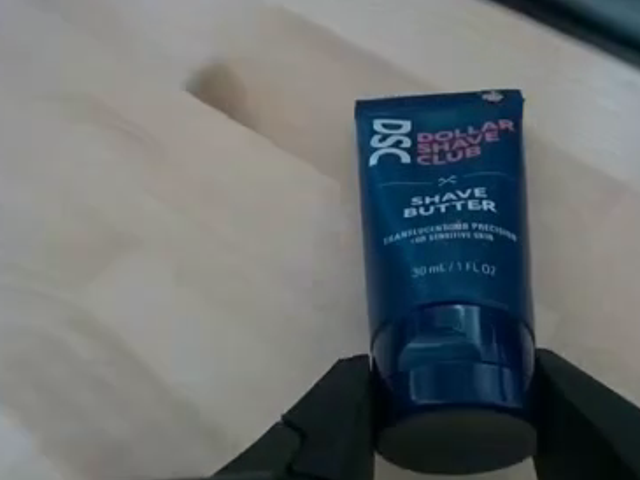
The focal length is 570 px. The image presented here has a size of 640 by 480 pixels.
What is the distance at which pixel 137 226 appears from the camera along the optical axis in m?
0.15

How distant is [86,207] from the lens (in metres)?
0.16

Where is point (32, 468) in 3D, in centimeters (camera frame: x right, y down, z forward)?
(-5.9, 4.8, 12.4)

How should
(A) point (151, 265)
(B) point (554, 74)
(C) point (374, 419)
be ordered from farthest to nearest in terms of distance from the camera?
(B) point (554, 74), (A) point (151, 265), (C) point (374, 419)

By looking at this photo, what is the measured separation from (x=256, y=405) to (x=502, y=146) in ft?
0.25

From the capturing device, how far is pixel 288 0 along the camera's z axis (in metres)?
0.20

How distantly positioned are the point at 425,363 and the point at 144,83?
131 millimetres

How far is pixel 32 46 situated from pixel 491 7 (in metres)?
0.15

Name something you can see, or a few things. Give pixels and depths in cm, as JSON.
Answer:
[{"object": "navy tube", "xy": [446, 251], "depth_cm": 10.4}]

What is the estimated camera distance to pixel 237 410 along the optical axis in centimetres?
12.5

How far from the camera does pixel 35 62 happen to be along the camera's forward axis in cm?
18.9

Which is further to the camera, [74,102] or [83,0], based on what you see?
[83,0]

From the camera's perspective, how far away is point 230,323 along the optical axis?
136 mm

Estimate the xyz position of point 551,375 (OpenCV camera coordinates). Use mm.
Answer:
(37, 22, 87)

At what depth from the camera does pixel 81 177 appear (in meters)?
0.16

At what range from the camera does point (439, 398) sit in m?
0.09

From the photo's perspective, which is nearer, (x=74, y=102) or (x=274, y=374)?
(x=274, y=374)
